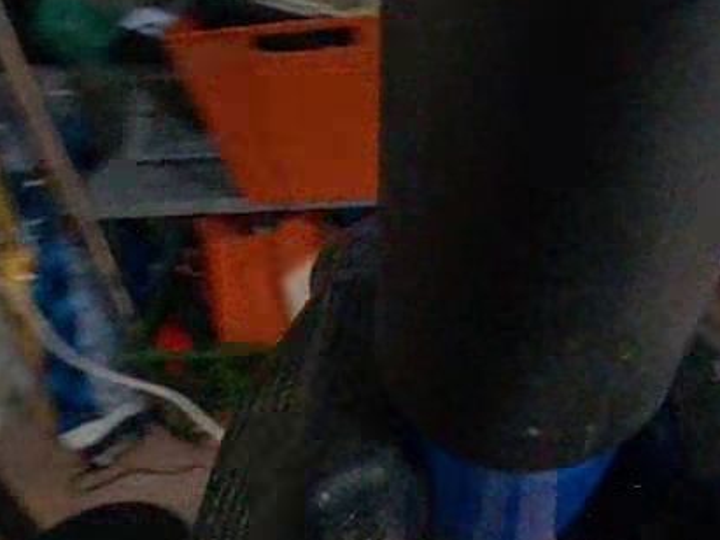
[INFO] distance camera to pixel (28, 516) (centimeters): 90
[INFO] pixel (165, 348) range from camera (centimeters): 103
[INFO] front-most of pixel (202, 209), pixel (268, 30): pixel (268, 30)
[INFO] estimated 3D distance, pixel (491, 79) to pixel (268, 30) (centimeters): 65
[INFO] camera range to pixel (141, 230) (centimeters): 99
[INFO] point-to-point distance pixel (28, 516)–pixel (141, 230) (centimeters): 37
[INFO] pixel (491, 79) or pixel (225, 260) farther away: pixel (225, 260)
